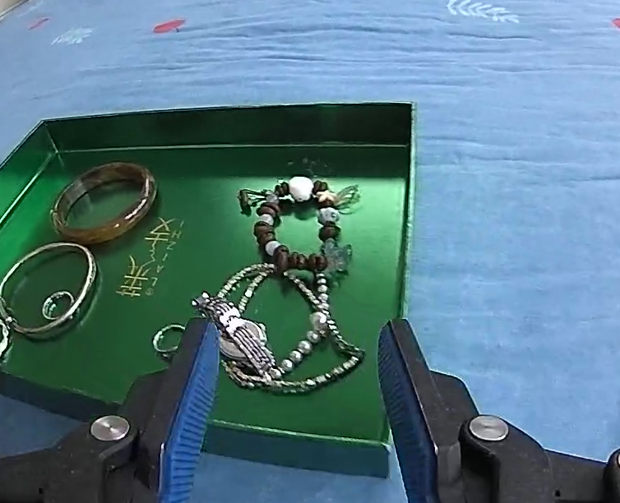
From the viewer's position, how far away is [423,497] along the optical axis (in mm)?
73

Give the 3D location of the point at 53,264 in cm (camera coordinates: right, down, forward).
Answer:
(-16.3, 1.1, 29.3)

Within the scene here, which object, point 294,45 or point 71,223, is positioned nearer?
point 71,223

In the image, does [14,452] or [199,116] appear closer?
[14,452]

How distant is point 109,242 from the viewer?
0.978 feet

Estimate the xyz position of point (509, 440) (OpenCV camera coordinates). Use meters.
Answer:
(0.033, 0.032, 0.077)

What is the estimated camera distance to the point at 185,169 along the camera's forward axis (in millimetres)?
341

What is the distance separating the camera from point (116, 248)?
0.295 meters

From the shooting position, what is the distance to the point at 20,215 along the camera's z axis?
335mm

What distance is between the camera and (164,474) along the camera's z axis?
7.4cm

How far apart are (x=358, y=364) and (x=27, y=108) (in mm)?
469

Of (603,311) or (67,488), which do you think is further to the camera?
(603,311)

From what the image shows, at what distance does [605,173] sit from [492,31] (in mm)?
254

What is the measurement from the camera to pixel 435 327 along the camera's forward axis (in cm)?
23.1

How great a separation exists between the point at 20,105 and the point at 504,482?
589 millimetres

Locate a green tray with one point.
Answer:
[401, 214]

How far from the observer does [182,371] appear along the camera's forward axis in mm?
98

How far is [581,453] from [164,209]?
270 mm
